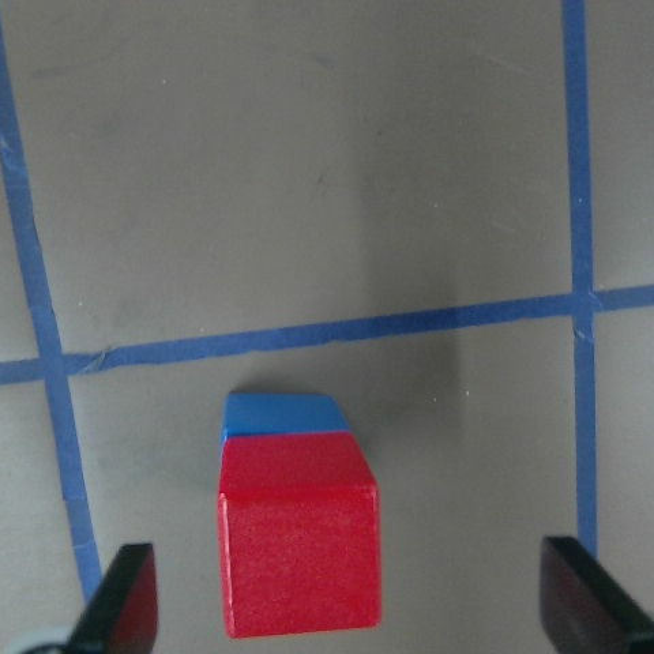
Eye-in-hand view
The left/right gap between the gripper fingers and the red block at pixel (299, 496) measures 1.1 cm left.
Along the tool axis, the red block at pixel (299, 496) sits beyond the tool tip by 3.4 cm.
